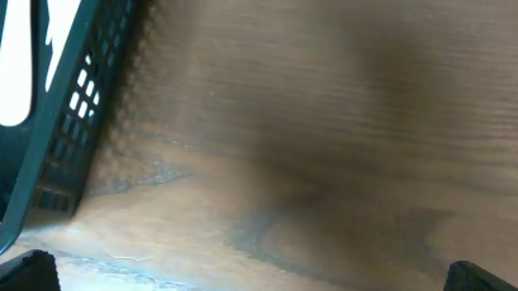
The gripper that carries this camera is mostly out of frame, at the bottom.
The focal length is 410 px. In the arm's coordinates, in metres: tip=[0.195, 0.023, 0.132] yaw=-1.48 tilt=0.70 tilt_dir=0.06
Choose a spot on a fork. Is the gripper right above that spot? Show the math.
Fork: at (18, 32)
Going straight down, the gripper lands at: (242, 268)
Offset right in the picture: about -0.142 m
Offset up in the picture: about 0.141 m
Picture right, in the arm's axes = (cos(yaw), sin(yaw)) = (cos(-1.48), sin(-1.48)) = (0.091, -0.996)
Picture up, in the arm's axes = (-sin(yaw), cos(yaw)) = (0.996, 0.091)
Move = offset right * picture right + offset up * picture up = -0.142 * (0.091, -0.996) + 0.141 * (0.996, 0.091) = (0.128, 0.154) m
Goal = tip + move = (0.195, 0.023) + (0.128, 0.154) = (0.323, 0.177) m
Distance to move = sqrt(0.128^2 + 0.154^2) = 0.200 m
Lined up (within 0.02 m)? 0.200 >= 0.02, so no
